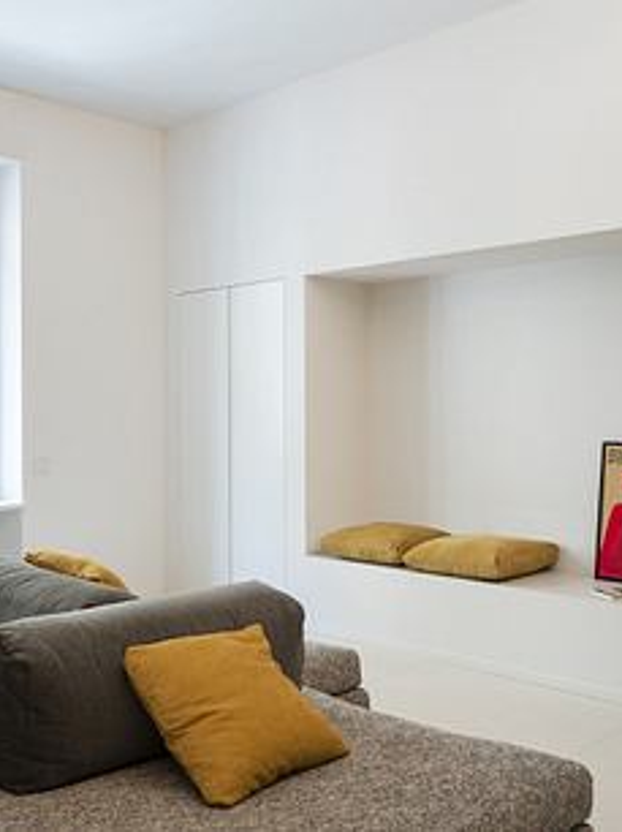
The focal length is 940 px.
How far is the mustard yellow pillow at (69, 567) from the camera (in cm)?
312.1
